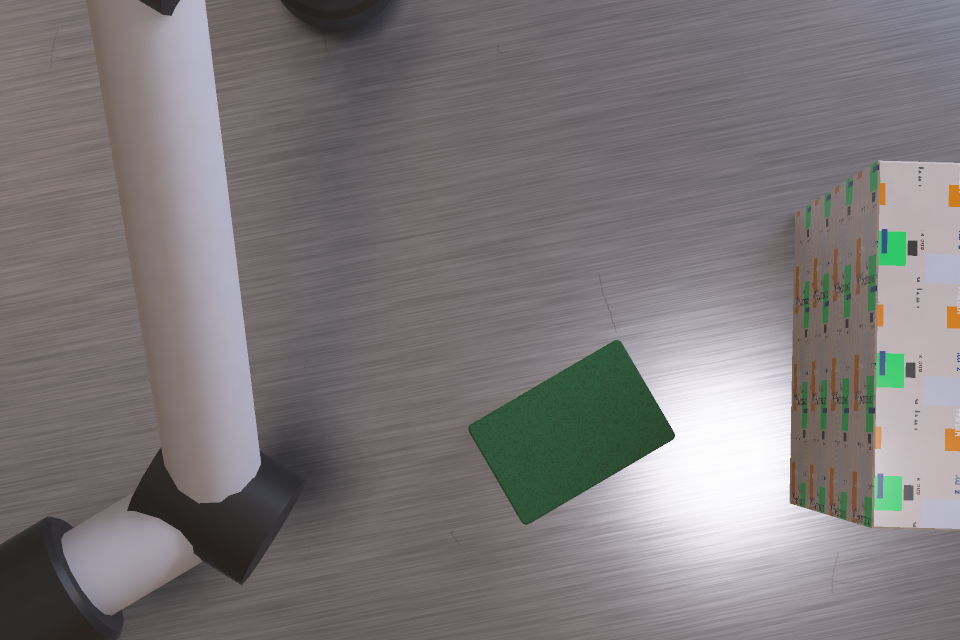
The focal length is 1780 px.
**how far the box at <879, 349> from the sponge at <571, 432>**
Approximately 220 mm.

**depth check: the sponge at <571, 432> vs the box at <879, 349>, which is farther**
The sponge.

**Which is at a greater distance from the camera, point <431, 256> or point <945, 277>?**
Point <431, 256>.

